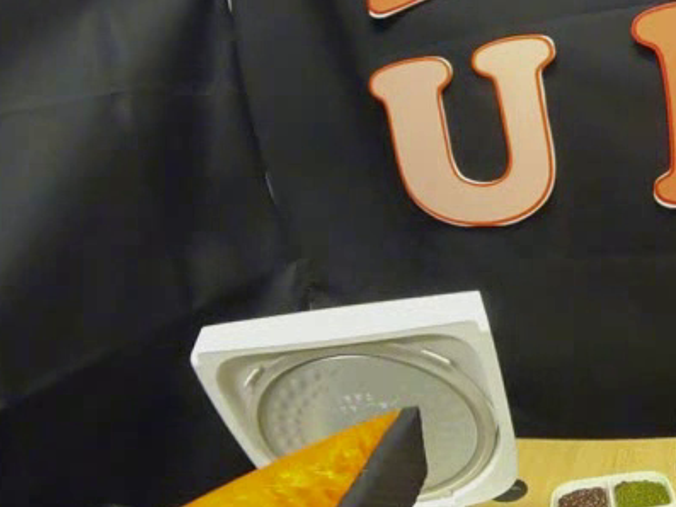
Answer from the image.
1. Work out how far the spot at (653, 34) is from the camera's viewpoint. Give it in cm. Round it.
Approx. 57 centimeters.
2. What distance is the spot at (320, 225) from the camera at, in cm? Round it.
Approx. 109 centimeters.
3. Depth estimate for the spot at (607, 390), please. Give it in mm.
Approx. 778 millimeters.
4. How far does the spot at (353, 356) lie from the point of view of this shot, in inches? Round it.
Approx. 16 inches.
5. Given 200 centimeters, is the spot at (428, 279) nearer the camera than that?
Yep.
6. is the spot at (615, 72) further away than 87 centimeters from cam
Nope.
